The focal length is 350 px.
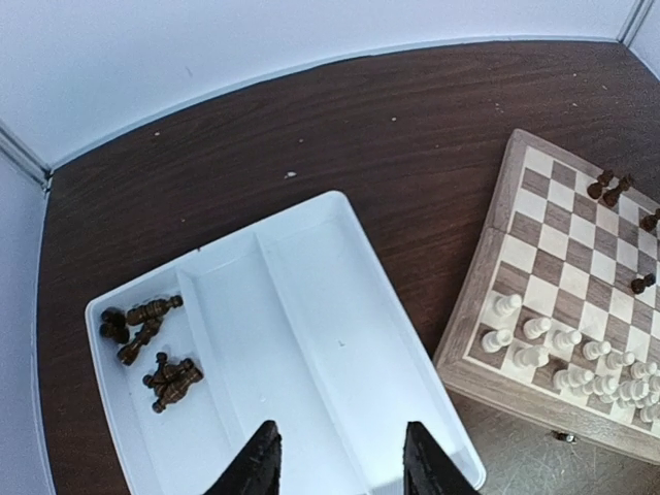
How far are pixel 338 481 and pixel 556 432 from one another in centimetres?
19.5

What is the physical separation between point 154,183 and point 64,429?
1.005 ft

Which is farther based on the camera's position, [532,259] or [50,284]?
[50,284]

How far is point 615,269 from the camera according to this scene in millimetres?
268

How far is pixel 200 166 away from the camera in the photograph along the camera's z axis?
14.78 inches

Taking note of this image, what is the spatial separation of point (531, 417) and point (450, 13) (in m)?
0.534

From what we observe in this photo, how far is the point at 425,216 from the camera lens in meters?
0.331

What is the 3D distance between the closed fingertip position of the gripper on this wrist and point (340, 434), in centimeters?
18.6

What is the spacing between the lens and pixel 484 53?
0.435 metres

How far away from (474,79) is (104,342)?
0.539 metres

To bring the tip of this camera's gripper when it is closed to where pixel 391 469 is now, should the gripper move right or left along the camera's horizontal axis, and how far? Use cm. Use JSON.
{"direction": "right", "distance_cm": 4.1}

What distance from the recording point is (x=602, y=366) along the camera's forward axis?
23.6cm

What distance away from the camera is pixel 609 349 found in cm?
21.8

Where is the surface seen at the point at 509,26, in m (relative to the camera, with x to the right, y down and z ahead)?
(0.291, -0.394, 0.453)

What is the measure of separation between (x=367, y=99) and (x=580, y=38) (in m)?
0.497

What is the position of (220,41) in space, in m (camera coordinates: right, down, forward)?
(-0.157, -0.283, 0.379)

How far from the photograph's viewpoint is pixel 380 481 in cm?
23.8

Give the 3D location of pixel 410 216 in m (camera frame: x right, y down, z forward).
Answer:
(0.070, -0.040, 0.332)

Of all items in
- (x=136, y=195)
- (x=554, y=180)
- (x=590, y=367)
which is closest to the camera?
(x=590, y=367)

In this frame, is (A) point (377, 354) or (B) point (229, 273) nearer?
(A) point (377, 354)

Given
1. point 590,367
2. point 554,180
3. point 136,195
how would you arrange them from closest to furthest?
1. point 590,367
2. point 554,180
3. point 136,195

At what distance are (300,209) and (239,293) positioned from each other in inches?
3.70

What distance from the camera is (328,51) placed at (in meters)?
0.442

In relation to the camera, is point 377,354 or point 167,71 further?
point 167,71

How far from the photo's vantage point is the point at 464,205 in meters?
0.333

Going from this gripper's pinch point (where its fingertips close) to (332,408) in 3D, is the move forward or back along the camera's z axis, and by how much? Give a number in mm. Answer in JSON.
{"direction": "forward", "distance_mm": 171}

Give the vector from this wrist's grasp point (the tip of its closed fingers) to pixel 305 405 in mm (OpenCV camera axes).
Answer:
(-29, 69, 174)
